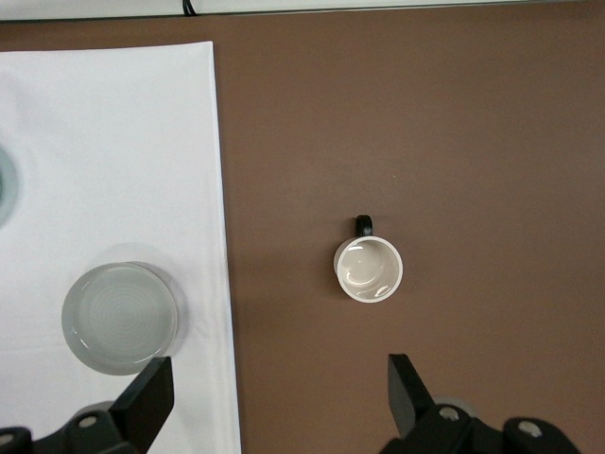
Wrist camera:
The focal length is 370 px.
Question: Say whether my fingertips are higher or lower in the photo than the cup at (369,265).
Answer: Lower

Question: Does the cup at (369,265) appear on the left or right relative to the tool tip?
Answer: Right

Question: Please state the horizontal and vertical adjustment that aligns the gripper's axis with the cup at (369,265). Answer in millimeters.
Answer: Right: 120 mm, down: 50 mm

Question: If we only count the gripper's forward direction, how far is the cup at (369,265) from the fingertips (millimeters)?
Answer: 429 mm

